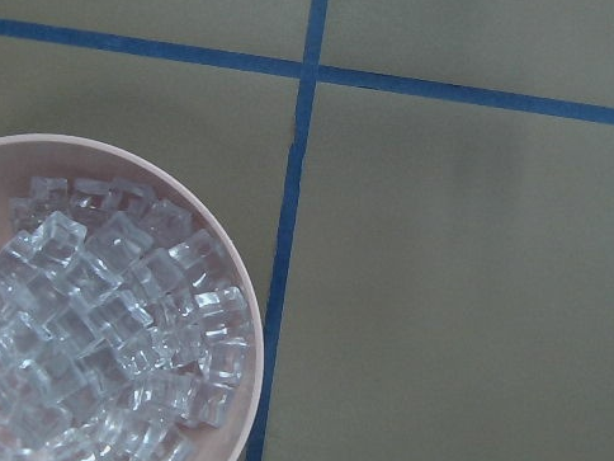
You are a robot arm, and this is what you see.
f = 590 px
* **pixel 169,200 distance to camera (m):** 0.312
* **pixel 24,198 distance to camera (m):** 0.322
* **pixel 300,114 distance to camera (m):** 0.365
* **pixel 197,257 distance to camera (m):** 0.311
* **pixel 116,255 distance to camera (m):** 0.308
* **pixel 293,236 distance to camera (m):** 0.365
